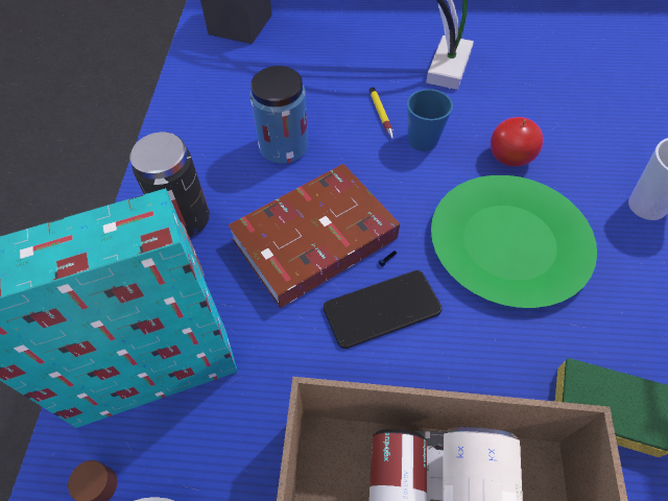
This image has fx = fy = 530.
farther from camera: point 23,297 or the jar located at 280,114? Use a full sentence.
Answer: Between point 23,297 and the jar located at 280,114, the one lying at greater depth is the jar located at 280,114.
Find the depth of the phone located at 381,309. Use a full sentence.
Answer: The range from the camera to the phone located at 381,309 is 0.69 meters.
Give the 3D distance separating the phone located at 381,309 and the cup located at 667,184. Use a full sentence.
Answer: The straight-line distance between the phone located at 381,309 and the cup located at 667,184 is 0.40 meters.
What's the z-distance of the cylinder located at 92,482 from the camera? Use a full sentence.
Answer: The range from the camera to the cylinder located at 92,482 is 0.55 meters.
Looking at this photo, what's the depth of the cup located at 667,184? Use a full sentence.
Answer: From the viewpoint of this photo, the cup located at 667,184 is 0.71 meters away.
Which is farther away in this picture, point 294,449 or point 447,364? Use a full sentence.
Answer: Ranking point 294,449 and point 447,364 by depth, the farther comes out as point 447,364.
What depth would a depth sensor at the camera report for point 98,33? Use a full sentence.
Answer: The distance from the camera to point 98,33 is 2.39 meters.
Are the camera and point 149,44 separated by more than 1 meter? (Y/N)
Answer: Y
